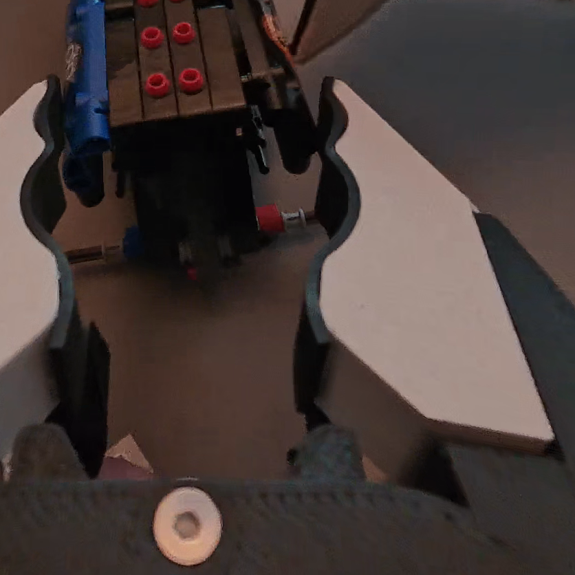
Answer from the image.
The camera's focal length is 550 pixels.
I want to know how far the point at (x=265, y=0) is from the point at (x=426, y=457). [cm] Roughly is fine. 12 cm.
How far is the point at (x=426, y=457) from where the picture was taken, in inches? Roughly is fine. 3 in.
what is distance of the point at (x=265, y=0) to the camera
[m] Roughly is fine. 0.14 m.
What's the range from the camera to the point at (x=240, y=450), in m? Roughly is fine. 0.19 m.
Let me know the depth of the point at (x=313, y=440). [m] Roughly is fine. 0.07 m.
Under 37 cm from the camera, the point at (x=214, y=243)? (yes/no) Yes.
